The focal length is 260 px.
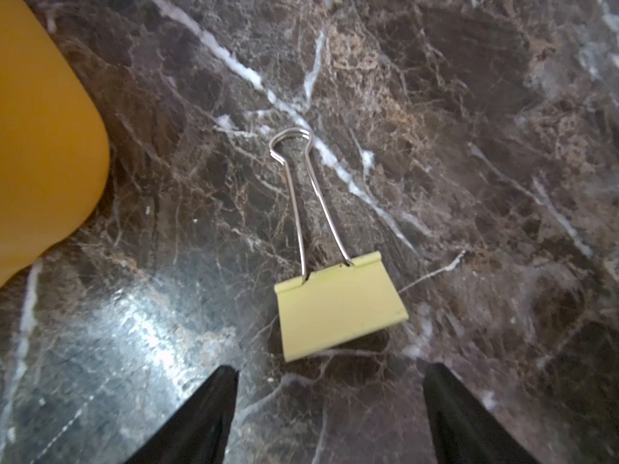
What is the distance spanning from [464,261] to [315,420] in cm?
10.0

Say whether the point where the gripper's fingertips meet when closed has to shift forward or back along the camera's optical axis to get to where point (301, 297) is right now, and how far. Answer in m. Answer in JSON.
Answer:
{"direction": "forward", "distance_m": 0.021}

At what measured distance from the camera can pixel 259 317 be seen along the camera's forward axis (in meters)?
0.124

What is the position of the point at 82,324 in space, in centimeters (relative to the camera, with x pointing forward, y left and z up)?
(12.5, 10.2, -3.9)

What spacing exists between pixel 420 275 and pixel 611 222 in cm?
10.6

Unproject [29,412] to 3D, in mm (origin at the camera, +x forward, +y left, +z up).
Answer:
(123, 123, -74)

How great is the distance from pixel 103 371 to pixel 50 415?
0.091 ft

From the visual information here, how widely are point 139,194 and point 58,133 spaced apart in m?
0.038

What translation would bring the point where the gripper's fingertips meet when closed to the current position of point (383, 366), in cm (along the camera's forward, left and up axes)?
(2.7, -2.8, -0.9)

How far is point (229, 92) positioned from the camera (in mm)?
131

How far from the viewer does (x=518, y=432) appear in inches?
4.67

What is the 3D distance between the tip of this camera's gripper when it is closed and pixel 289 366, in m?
0.033

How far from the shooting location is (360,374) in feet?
0.398

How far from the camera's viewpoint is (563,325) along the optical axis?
12.1cm

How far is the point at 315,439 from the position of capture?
0.120 m

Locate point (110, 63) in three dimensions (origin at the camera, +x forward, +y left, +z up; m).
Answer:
(0.132, 0.095, 0.075)

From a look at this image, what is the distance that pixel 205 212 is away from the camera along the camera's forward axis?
12.7cm

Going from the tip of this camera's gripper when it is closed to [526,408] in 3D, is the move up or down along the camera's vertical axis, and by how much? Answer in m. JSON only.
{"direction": "down", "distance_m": 0.030}

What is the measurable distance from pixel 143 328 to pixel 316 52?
14.9cm

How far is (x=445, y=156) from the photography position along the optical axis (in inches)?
5.02

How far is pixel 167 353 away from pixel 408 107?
160 mm

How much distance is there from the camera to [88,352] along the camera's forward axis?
124 mm
